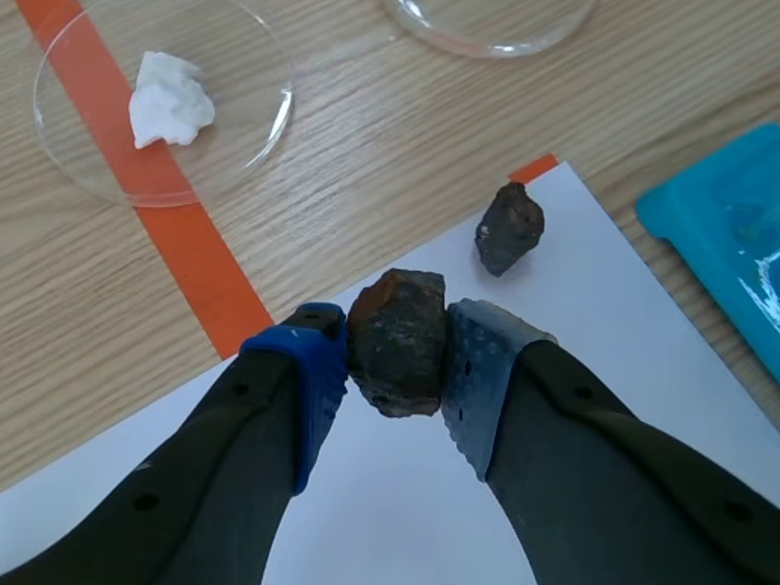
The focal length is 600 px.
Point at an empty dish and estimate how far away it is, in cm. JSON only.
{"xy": [525, 21], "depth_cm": 22.4}
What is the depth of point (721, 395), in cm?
18.9
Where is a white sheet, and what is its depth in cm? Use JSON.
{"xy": [398, 560], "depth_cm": 17.2}
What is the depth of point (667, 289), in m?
0.199
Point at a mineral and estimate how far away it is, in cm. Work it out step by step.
Pixel: (398, 342)
Opposite edges: (348, 343), (445, 343)
Span in the image = 445 - 348 = 97 px
True span ≈ 2.0 cm
Depth = focal length * true span / span in the image = 600 * 2.0 / 97 = 12.4 cm
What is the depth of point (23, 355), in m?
0.183
